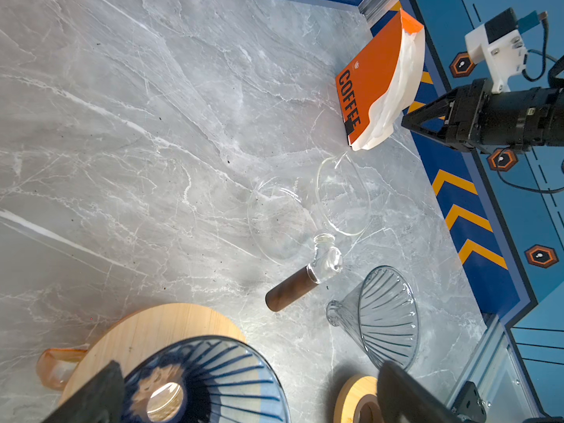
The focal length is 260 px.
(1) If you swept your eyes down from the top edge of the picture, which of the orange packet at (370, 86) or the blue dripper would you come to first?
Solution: the orange packet
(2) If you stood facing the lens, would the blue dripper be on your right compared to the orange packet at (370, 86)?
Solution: yes
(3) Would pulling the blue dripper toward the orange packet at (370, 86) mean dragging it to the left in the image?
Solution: no
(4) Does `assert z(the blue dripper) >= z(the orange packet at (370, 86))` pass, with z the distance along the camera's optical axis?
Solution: no
